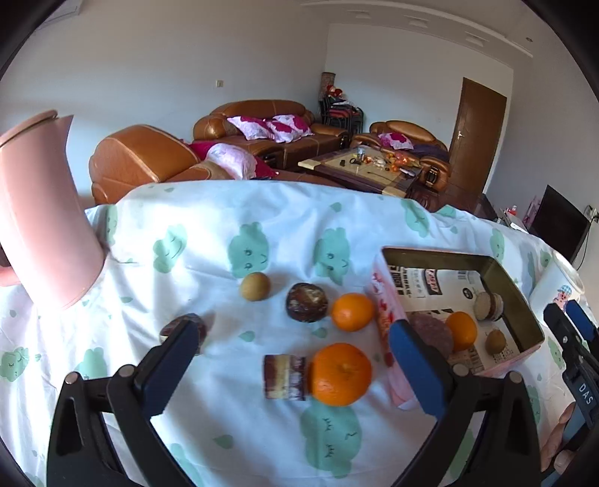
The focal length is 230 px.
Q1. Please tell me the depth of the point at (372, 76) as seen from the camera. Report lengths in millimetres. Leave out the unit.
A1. 3057

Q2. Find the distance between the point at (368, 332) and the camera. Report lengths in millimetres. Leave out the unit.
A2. 194

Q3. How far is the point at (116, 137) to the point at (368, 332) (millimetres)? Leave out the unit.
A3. 1351

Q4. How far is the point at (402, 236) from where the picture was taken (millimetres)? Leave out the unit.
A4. 253

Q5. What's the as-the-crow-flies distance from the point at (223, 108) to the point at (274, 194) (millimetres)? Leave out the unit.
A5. 2610

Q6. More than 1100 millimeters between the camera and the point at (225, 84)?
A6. yes

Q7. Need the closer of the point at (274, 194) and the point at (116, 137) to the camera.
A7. point at (274, 194)

